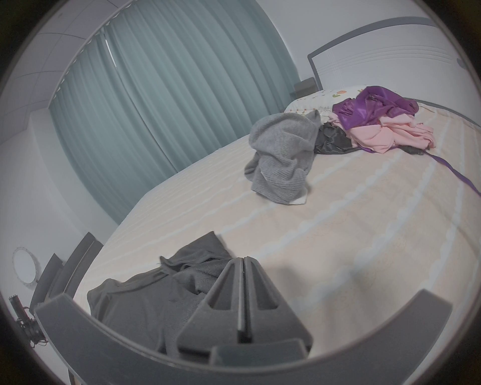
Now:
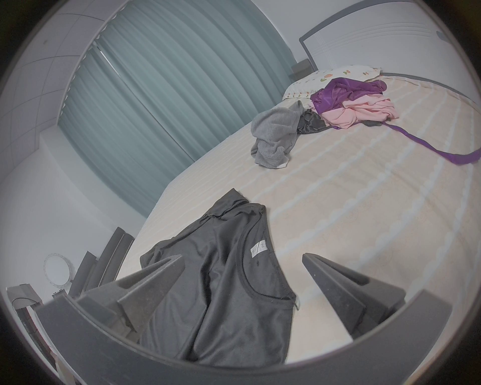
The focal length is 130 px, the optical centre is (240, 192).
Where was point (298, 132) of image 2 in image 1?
[315, 151]
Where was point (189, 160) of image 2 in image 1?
[172, 170]
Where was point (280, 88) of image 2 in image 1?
[279, 105]
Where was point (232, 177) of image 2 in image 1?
[214, 205]
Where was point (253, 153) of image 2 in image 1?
[248, 173]
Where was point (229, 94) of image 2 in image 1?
[225, 103]
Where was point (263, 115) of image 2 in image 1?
[270, 120]
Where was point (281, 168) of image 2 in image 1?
[297, 206]
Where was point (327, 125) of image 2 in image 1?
[354, 146]
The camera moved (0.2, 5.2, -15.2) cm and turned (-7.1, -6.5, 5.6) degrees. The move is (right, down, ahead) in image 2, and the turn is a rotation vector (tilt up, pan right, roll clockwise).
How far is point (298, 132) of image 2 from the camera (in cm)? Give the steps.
Match in image 1: (315, 151)
Lens distortion: too large to triangulate
Depth by eye ~ 40.3 cm
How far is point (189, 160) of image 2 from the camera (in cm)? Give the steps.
Match in image 1: (172, 170)
Lens distortion: small
Corrected for the turn = (172, 170) rotated by (7.1, 6.5, -5.6) degrees = (186, 161)
Disparity in x = 186 - 189 = -3 px, too small to triangulate
Depth by eye ~ 160.0 cm
